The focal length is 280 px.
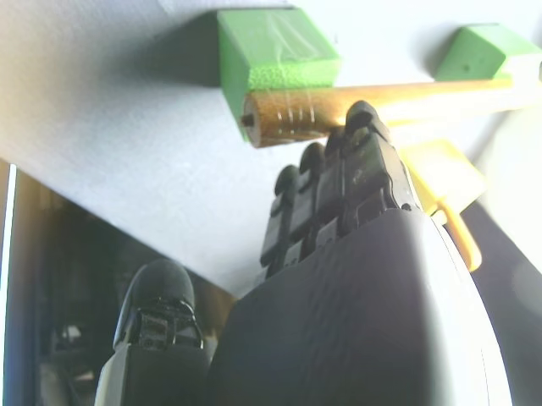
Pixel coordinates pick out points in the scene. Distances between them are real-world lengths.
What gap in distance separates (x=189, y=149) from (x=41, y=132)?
0.339ft

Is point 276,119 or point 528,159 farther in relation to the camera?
point 528,159

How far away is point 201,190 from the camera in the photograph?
30.5 centimetres

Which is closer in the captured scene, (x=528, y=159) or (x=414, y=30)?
(x=414, y=30)

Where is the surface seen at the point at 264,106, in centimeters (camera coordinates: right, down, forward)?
(-1.3, -5.7, 14.3)

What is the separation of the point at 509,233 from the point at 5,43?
0.645 m

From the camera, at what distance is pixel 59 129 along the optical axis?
193mm

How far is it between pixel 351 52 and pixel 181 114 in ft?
0.513

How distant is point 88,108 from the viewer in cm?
19.1

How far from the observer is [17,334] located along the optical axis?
37.6cm

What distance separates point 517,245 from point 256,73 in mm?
530

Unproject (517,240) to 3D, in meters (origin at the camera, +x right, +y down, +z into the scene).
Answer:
(0.385, 0.042, 0.467)

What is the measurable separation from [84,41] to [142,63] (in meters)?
0.033

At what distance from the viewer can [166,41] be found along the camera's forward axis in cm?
18.2

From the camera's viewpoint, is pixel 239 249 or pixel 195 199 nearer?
pixel 195 199

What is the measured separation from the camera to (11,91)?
164mm

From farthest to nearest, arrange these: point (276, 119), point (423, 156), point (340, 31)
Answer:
point (423, 156), point (340, 31), point (276, 119)

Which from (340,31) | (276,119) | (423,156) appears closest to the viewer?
(276,119)

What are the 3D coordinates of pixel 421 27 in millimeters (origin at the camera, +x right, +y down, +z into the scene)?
(122, -175, 256)

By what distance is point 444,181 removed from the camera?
37.4 centimetres

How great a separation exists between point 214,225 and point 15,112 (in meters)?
0.222

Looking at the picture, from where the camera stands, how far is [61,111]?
7.28 inches

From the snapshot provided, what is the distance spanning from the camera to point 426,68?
298mm
